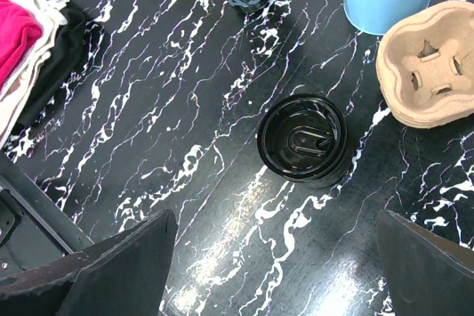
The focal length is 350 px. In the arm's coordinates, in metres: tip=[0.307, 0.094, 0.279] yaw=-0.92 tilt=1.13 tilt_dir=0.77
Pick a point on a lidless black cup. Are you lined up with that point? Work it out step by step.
Lidless black cup: pixel (303, 141)
Spot straight below the gripper: (337, 243)
Error right in the image ≈ -0.021 m
Error up in the image ≈ 0.099 m
Image right, in the arm's axes = (cos(yaw), sin(yaw)) = (cos(-0.92), sin(-0.92)) = (0.606, -0.796)
Image up, in the arm's axes = (-sin(yaw), cos(yaw)) = (0.796, 0.606)
Move = error right · image right + error up · image up = -0.021 · (0.606, -0.796) + 0.099 · (0.796, 0.606) = (0.066, 0.077) m
Target = tip + move = (0.307, 0.094) + (0.066, 0.077) = (0.373, 0.171) m
Length of the move = √(0.066² + 0.077²) = 0.101 m
Lined up (within 0.02 m)? 0.101 ≥ 0.02, so no
